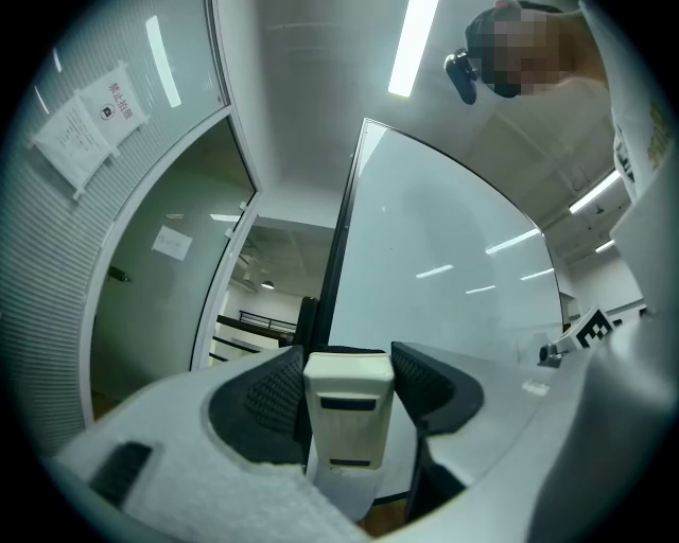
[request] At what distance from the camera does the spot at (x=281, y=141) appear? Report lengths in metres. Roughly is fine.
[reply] 1.69 metres.
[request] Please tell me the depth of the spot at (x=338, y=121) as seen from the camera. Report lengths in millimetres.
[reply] 1554 millimetres.
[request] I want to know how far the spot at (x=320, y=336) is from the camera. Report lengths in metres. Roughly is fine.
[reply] 0.18 metres.
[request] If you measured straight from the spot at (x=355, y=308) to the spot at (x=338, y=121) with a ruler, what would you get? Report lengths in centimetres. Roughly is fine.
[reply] 232 centimetres.
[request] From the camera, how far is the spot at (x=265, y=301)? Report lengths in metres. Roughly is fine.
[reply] 3.87 metres.
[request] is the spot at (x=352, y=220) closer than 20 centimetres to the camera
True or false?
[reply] False.
